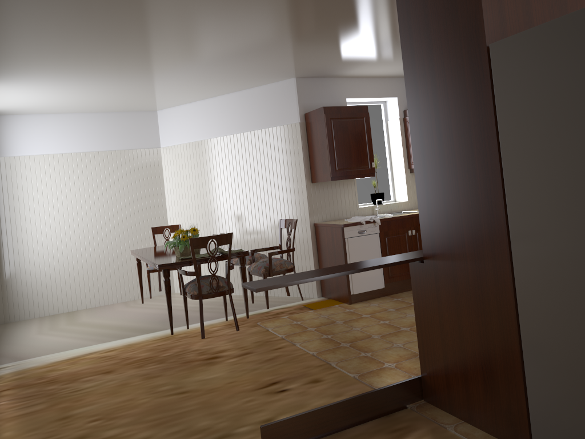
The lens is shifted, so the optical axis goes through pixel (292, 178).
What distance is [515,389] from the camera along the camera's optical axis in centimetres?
218

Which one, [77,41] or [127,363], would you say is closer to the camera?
[77,41]

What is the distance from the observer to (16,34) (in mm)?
3397

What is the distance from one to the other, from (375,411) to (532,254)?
3.96ft

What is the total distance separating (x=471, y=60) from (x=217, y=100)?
437 centimetres

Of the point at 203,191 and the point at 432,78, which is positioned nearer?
the point at 432,78

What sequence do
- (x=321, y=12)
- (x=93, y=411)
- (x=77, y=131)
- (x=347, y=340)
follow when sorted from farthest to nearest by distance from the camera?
1. (x=77, y=131)
2. (x=347, y=340)
3. (x=321, y=12)
4. (x=93, y=411)

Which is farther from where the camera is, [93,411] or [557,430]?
[93,411]

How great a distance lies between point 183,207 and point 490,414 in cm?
493

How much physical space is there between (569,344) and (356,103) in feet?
15.0

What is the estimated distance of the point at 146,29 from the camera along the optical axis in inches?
140

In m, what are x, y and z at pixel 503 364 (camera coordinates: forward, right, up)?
(2.23, 0.93, -0.82)

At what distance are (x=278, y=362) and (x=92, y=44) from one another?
2.71 metres

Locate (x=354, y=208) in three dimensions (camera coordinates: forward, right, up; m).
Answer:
(5.84, 0.72, -0.35)

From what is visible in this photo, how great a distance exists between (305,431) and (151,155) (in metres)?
4.94

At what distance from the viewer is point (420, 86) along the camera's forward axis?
2.56 metres

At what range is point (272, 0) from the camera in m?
3.26

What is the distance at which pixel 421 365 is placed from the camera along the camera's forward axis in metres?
2.75

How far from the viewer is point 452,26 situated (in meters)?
2.33

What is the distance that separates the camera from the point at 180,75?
500cm

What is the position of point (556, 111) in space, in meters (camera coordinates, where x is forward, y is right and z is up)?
(1.89, 0.99, 0.25)

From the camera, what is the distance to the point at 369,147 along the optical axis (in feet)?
17.8

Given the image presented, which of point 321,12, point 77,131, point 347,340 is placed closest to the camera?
point 321,12
